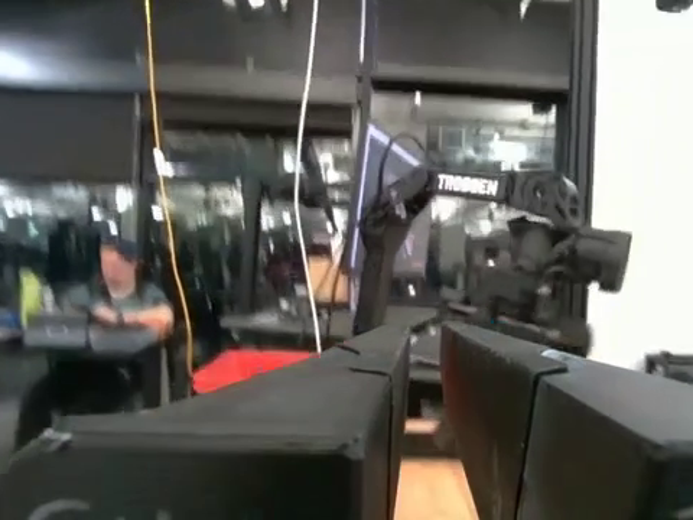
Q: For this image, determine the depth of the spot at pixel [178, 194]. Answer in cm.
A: 277.0 cm
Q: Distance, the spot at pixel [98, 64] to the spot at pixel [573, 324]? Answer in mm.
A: 2956 mm
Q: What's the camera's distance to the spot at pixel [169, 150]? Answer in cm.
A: 275.5 cm
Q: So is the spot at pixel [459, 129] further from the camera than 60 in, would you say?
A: yep
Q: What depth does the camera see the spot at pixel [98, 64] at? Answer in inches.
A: 106.2 in
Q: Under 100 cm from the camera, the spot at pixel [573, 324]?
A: yep
